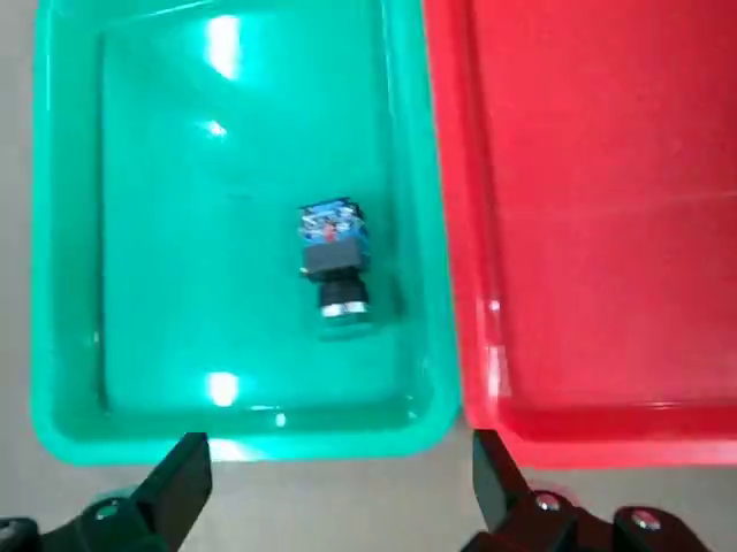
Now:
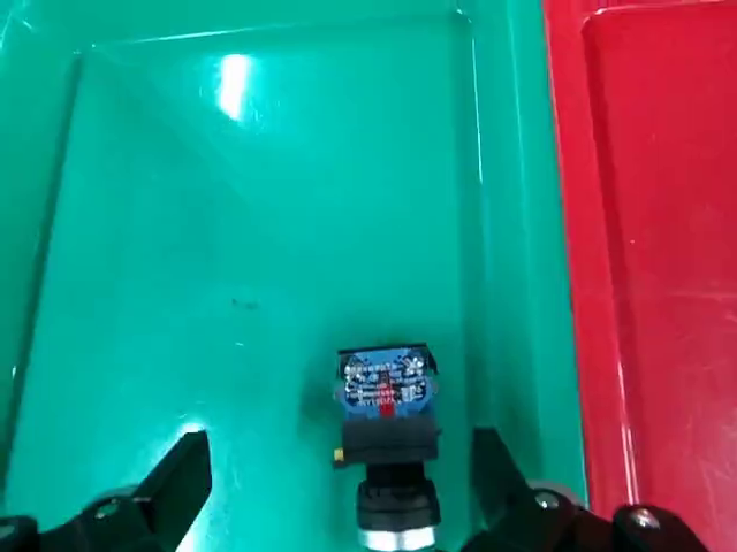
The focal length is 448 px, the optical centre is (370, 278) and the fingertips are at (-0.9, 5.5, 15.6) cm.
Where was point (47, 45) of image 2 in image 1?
[78, 27]
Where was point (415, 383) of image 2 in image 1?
[345, 221]
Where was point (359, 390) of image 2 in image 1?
[312, 230]
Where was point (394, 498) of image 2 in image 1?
[339, 286]
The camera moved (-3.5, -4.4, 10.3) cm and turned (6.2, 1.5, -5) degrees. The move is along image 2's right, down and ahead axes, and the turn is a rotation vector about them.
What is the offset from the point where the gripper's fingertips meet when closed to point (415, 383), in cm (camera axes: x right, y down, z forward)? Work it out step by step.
In image 1: (345, 221)
Lens distortion: small
Without the rotation = (345, 221) rotated by (-6.2, -1.5, 5) degrees = (336, 267)
Parallax in y = 267 - 383 = -116 px
Pixels from centre = 267 - 278 = -11 px
Depth = (focal length * move down - pixels from centre * move ahead) / parallax = (448 * (-4.4) - (-11) * 10.3) / (-116) = (-1971.2 - (-113.3)) / (-116) = -1857.9 / (-116) = 16.0 cm
Right of the camera = (x - centre x) * depth / focal length = (415 - 370) * 16.0 / 448 = 1.6 cm
Down from the camera = (y - centre y) * depth / focal length = (383 - 278) * 16.0 / 448 = 3.8 cm
Offset = (right, down, depth) - fingertips = (1.6, 3.8, 16.0) - (-0.9, 5.5, 15.6) = (2.5, -1.7, 0.4) cm
Would the fingertips close on that exact spot? maybe
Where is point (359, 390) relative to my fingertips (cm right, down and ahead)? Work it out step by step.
In image 1: (312, 230)
Lens distortion: small
Without the rotation = (312, 230) rotated by (-6.2, -1.5, 5) degrees = (303, 273)
Parallax in y = 273 - 390 = -117 px
Pixels from centre = 273 - 278 = -5 px
Depth = (focal length * move down - pixels from centre * move ahead) / parallax = (448 * (-4.4) - (-5) * 10.3) / (-117) = (-1971.2 - (-51.5)) / (-117) = -1919.7 / (-117) = 16.4 cm
Right of the camera = (x - centre x) * depth / focal length = (359 - 370) * 16.4 / 448 = -0.4 cm
Down from the camera = (y - centre y) * depth / focal length = (390 - 278) * 16.4 / 448 = 4.1 cm
Offset = (right, down, depth) - fingertips = (-0.4, 4.1, 16.4) - (-0.9, 5.5, 15.6) = (0.5, -1.4, 0.8) cm
Would the fingertips close on that exact spot? maybe
